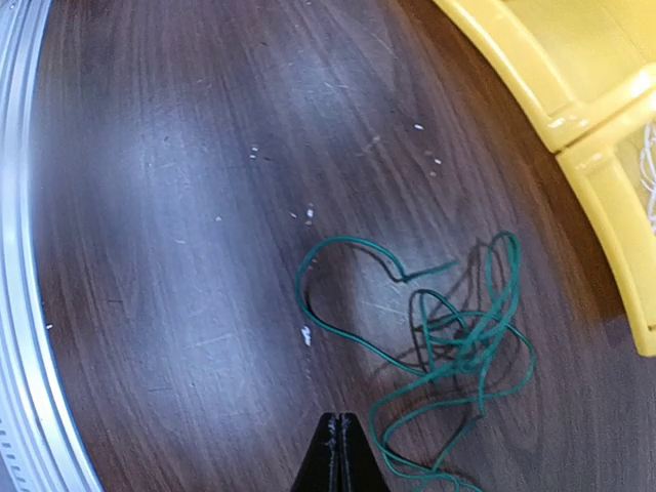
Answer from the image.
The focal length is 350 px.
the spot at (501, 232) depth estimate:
169 millimetres
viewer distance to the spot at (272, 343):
170 millimetres
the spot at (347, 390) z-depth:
165 millimetres
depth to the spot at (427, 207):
173 millimetres
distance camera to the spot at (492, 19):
142 millimetres
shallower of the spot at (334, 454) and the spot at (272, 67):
The spot at (334, 454)
